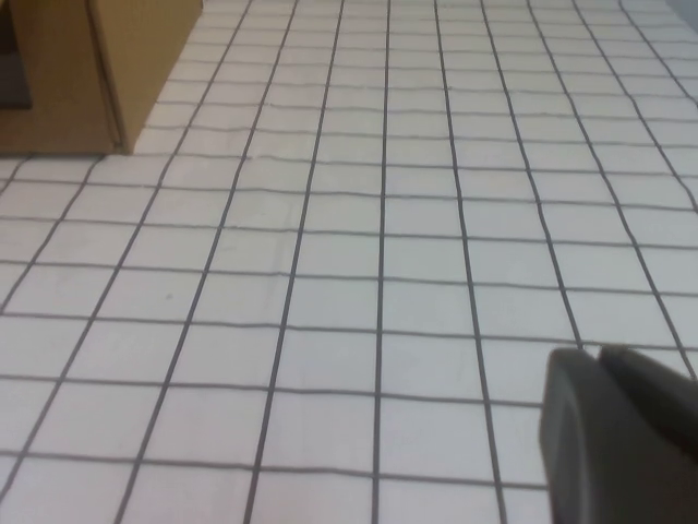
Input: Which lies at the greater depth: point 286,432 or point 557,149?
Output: point 557,149
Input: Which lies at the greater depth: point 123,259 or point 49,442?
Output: point 123,259
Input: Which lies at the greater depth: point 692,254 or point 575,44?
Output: point 575,44
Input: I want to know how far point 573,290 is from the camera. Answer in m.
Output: 0.337 m
